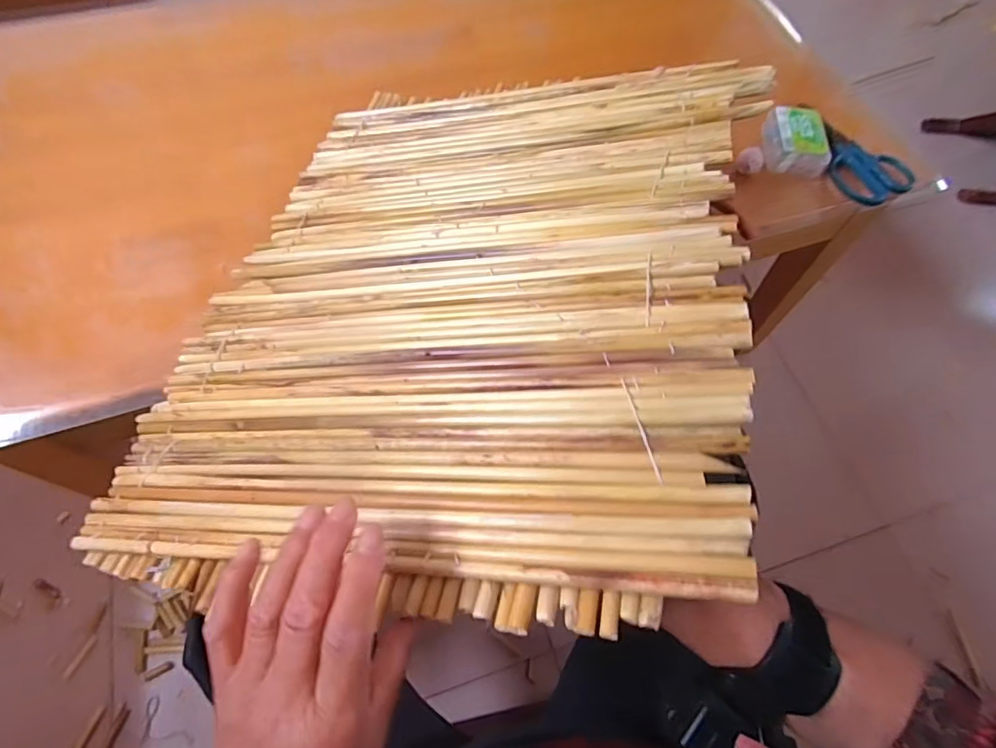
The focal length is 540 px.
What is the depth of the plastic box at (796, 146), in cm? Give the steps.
Edge pixels: (795, 106), (795, 174)
True span ≈ 8.2 cm
Span in pixels = 174 - 106 = 68 px
Depth = focal length * true span / span in pixels = 540 * 8.2 / 68 = 65.1 cm
